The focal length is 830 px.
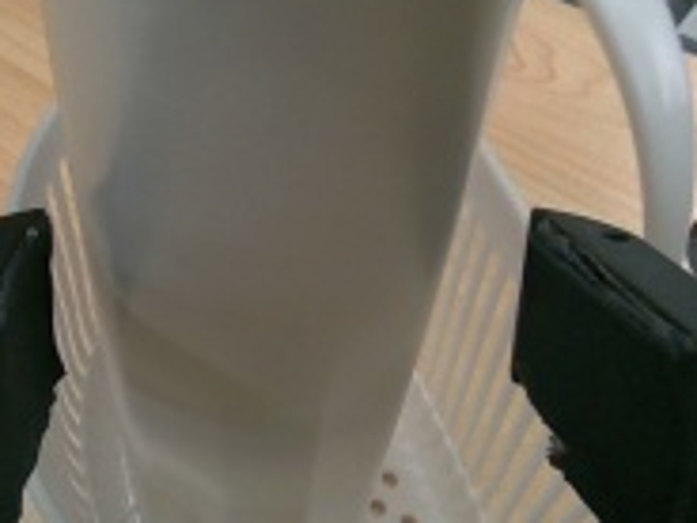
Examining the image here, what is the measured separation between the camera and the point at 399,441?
8.68 inches

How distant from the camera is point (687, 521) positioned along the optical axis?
0.252 feet

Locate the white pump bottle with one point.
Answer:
[274,145]

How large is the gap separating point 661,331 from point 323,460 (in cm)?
6.5

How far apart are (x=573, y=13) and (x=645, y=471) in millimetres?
295

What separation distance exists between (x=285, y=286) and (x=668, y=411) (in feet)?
0.126

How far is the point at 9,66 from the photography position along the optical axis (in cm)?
29.7

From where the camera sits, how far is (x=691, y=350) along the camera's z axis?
0.248ft

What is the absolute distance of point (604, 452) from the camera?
87mm

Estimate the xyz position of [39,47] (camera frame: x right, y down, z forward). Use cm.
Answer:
(-12.1, -8.4, 30.5)

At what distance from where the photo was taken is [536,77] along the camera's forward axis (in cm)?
32.1

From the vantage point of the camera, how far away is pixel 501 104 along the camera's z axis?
312 mm

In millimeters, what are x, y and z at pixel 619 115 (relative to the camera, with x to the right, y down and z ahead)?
(95, -53, 310)

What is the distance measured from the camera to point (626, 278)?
0.287 feet

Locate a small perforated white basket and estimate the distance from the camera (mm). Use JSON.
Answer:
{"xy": [471, 521], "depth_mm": 209}
